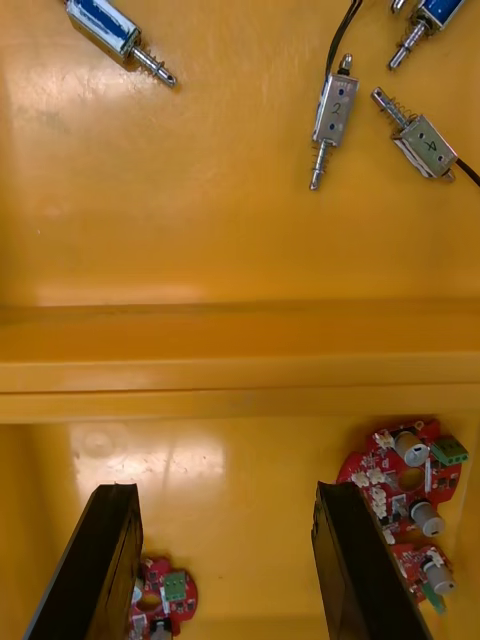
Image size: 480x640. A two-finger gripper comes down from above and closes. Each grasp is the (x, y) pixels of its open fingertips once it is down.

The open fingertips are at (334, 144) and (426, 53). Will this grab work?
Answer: No

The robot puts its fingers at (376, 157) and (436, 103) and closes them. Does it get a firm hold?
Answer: Yes

